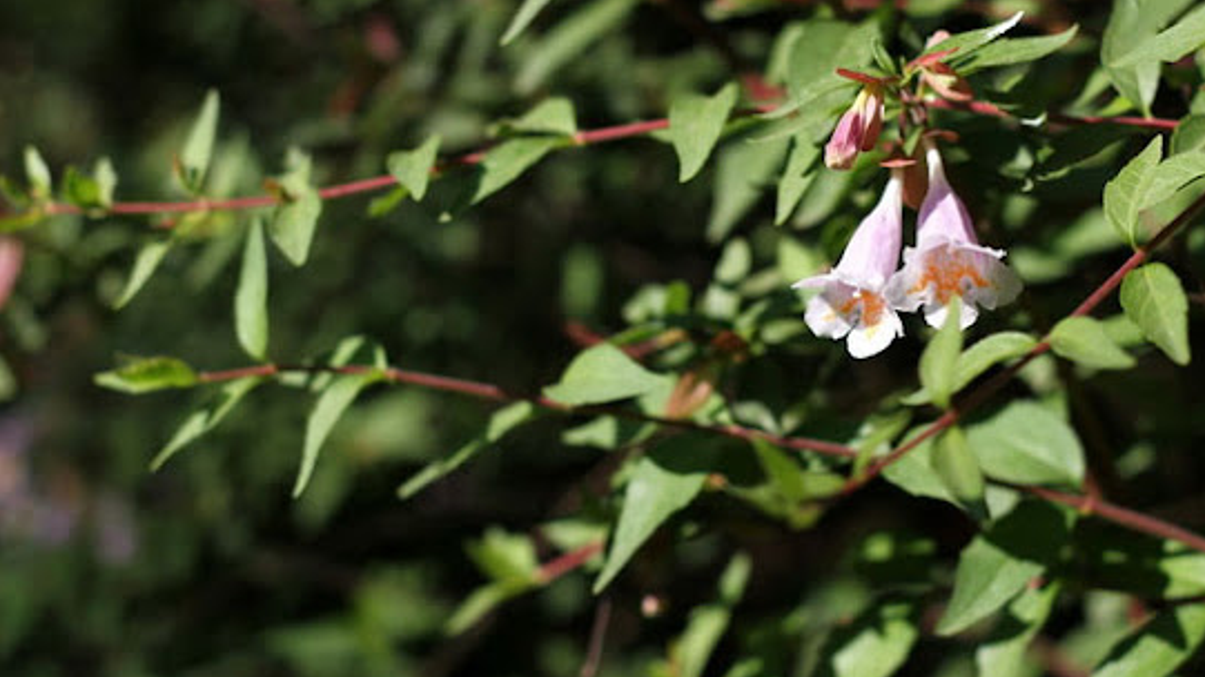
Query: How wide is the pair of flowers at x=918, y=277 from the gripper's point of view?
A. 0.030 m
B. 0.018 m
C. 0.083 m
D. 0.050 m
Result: A. 0.030 m
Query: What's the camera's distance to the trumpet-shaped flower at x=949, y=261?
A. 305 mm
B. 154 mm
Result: A. 305 mm
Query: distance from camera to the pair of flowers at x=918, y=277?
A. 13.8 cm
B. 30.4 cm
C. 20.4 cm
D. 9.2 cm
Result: B. 30.4 cm
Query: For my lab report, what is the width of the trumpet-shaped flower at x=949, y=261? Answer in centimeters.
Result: 1.6 cm
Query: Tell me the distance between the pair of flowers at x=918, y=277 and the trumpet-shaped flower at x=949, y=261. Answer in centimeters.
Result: 0.5 cm
